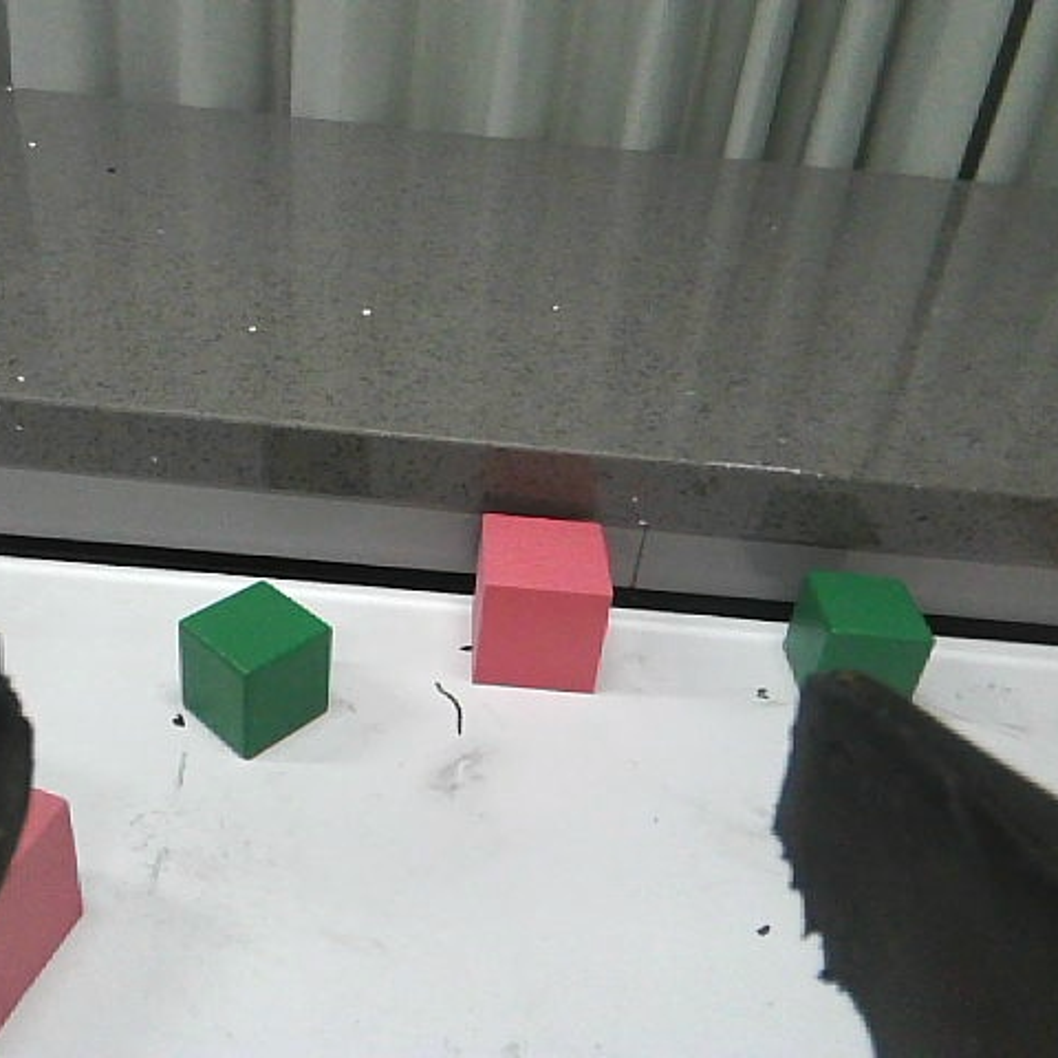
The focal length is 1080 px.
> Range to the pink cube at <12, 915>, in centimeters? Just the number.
34.8
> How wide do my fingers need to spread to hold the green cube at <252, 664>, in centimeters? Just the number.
7.3
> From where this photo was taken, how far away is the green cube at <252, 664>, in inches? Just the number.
17.6
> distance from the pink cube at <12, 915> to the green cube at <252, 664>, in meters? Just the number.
0.132
